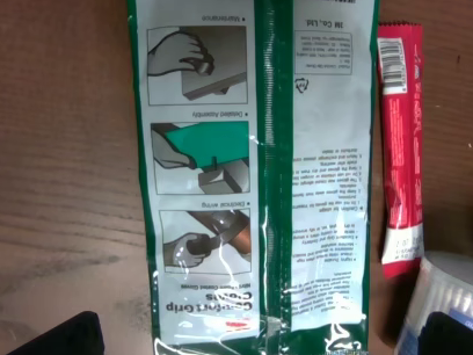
Determine the left-right offset of the red wrapper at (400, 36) from the fingertips.
3.3 inches to the right
Ignoring left-right and up-down, how far ahead of the fingers along the tool axis is the red wrapper?
6.7 inches
Teleop check — nudging the hand 9.1 inches forward, would it still be short of the green-and-white package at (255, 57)?
nope
Say the move that gets the fingers lined up with the green-and-white package.
0.1 inches to the left and 2.1 inches up
